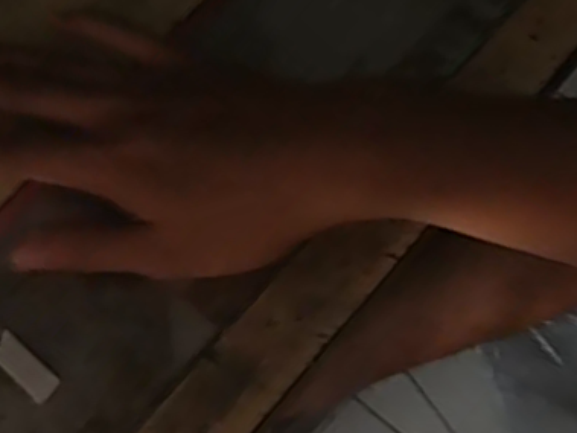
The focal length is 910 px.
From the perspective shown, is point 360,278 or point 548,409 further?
point 548,409

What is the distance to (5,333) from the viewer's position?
1.158ft

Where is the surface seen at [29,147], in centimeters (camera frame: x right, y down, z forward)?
(-10.6, -2.8, 36.5)

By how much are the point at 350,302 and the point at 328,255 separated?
0.022 m

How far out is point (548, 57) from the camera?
430mm

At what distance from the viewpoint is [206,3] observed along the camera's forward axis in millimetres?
425

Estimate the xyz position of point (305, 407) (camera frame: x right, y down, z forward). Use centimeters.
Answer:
(1.3, 14.9, 71.4)

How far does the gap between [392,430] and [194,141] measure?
95.9cm

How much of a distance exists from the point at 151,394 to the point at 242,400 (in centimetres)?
3.6

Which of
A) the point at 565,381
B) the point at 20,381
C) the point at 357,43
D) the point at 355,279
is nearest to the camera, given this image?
the point at 20,381

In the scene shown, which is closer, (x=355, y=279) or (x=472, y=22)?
(x=355, y=279)

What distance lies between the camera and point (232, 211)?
1.129 ft

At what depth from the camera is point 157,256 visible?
13.68 inches

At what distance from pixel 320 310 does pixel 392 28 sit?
0.144 m

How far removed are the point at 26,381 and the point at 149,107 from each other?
117mm

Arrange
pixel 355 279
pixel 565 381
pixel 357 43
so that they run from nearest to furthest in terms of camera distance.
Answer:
pixel 355 279
pixel 357 43
pixel 565 381

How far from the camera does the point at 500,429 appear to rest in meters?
1.233

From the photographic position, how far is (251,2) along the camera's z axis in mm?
432

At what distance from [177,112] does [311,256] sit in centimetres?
8.3

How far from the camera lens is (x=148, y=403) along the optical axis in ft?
1.141

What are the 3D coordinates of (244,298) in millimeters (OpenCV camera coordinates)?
(-18, 33, 372)

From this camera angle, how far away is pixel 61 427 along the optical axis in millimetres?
341

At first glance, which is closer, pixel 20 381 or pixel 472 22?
pixel 20 381
